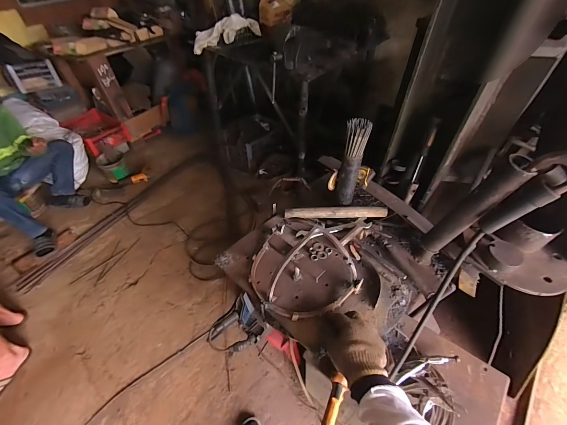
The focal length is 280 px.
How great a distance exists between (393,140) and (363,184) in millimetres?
151

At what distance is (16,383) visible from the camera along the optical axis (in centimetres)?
118.5

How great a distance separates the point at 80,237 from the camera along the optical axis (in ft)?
5.664

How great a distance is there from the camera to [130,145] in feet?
7.316

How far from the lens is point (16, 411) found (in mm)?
1116

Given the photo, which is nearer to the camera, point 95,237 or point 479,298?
point 479,298

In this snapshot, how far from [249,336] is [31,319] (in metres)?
1.196

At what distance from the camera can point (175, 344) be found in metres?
1.325

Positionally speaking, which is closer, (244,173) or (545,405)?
(545,405)

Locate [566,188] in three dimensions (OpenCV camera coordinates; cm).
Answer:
(45.9, -3.8, 44.7)

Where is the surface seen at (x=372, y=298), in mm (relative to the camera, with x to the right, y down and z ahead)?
(201, 193, 622)

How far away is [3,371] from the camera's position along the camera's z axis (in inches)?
46.71

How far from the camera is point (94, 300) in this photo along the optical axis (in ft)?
4.843

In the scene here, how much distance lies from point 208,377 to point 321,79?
159.3 centimetres

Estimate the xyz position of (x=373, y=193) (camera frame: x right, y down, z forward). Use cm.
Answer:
(26.6, -5.6, 81.6)

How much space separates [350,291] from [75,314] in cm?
149.8

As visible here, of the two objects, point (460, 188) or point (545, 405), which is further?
point (545, 405)

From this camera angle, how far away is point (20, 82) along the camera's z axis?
6.261ft

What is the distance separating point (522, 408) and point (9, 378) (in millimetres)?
2168

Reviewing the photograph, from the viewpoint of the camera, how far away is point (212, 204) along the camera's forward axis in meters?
1.846

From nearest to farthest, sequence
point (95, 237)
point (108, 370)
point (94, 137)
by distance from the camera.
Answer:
point (108, 370) < point (95, 237) < point (94, 137)

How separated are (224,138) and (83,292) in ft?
4.195

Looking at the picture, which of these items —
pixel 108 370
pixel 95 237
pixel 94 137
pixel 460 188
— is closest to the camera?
pixel 460 188
